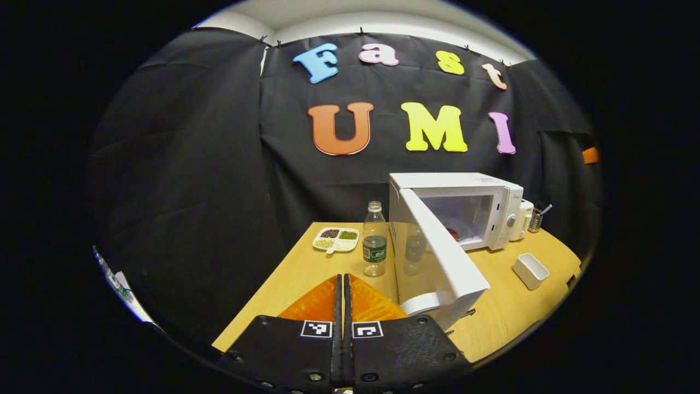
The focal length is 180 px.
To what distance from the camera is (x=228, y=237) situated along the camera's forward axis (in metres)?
0.572

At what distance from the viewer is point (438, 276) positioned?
119mm

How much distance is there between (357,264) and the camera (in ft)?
1.509

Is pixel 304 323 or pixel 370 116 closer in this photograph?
pixel 304 323

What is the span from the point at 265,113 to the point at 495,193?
0.983 m

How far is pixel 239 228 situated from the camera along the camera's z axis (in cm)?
62.6

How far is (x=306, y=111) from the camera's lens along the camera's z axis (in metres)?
0.721

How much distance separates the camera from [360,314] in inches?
3.16

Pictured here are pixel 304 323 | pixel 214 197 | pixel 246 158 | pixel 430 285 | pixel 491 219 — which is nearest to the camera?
pixel 304 323

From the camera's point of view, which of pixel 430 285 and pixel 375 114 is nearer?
pixel 430 285

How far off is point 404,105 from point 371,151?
0.327m

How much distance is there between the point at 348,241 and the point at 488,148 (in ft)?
2.946

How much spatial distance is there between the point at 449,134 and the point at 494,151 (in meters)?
0.306

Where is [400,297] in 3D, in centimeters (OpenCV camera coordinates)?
(10.2, 22.0, 28.6)

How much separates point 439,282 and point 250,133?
0.845 m

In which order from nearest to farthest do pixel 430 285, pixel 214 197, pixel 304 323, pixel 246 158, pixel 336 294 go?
pixel 304 323 → pixel 336 294 → pixel 430 285 → pixel 214 197 → pixel 246 158

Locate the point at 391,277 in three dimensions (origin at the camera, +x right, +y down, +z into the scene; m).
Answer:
(0.108, 0.223, 0.394)

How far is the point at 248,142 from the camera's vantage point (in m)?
0.636

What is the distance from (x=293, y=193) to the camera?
809 mm

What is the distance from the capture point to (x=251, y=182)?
0.678m

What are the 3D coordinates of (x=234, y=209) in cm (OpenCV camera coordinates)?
(-46.5, 4.5, 60.6)

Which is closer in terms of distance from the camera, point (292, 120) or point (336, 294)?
point (336, 294)

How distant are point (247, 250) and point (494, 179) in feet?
3.315
